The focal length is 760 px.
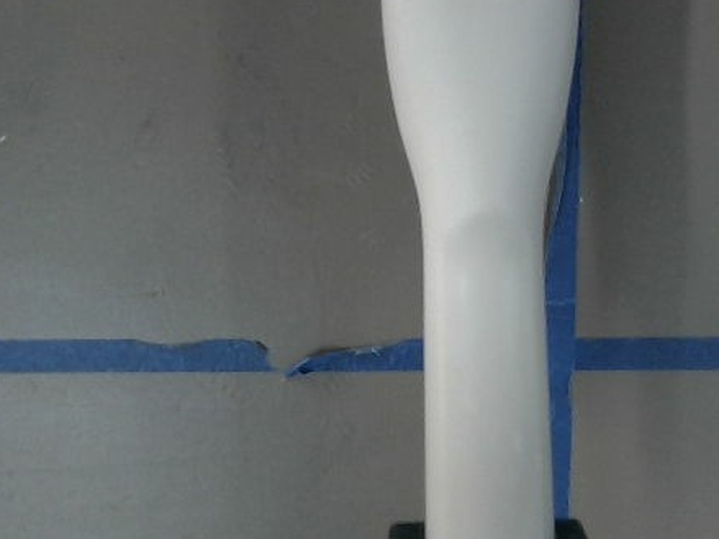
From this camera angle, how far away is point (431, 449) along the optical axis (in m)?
0.14

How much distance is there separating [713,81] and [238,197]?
0.433 feet

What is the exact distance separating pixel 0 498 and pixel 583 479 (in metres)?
0.18

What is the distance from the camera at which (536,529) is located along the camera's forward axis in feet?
0.44

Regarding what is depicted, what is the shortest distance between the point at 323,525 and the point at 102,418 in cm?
7.3

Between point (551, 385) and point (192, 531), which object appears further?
point (192, 531)

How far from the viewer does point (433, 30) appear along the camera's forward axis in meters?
0.14

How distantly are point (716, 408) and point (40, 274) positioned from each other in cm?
19.8

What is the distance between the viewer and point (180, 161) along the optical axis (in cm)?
21.5

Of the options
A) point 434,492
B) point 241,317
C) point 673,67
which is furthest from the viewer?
point 241,317

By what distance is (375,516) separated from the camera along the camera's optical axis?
0.23 meters

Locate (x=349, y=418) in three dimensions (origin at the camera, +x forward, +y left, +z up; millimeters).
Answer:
(223, 3, -44)

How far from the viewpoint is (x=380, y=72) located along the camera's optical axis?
20.5 centimetres

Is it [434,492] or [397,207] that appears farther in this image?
[397,207]

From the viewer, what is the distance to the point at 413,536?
0.15m

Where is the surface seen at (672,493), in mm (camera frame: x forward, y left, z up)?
(217, -93, -67)

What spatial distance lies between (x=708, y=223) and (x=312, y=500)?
0.460 feet

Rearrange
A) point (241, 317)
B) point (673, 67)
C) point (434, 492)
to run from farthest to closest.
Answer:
point (241, 317) > point (673, 67) > point (434, 492)

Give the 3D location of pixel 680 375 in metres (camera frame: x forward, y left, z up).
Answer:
(0.211, -0.092, -0.031)

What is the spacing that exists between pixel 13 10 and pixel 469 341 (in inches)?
6.20

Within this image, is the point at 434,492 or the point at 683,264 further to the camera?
the point at 683,264

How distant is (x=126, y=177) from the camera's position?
218 millimetres

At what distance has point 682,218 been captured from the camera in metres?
0.20
